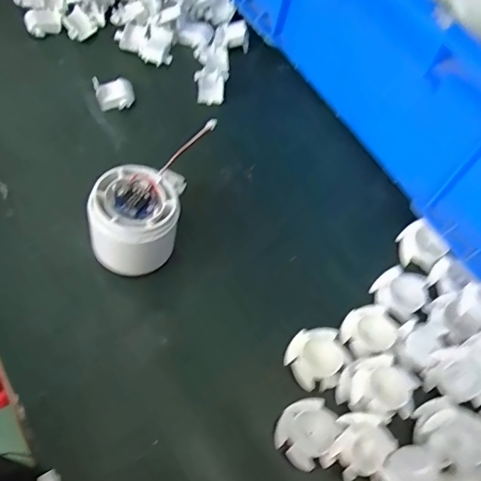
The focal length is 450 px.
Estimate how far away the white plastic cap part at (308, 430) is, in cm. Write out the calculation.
Opposite edges: (326, 405), (286, 456)
True span ≈ 4.1 cm
Apparent span = sqrt((326 - 286)^2 + (456 - 405)^2) = 65 px
Depth = focal length * true span / apparent span = 450 * 4.1 / 65 = 28.4 cm
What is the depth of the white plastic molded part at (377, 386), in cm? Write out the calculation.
Opposite edges: (336, 386), (419, 386)
True span ≈ 5.4 cm
Apparent span = 419 - 336 = 83 px
Depth = focal length * true span / apparent span = 450 * 5.4 / 83 = 29.3 cm
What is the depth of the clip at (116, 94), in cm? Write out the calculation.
Opposite edges: (95, 94), (134, 94)
True span ≈ 3.5 cm
Apparent span = 134 - 95 = 39 px
Depth = focal length * true span / apparent span = 450 * 3.5 / 39 = 40.4 cm
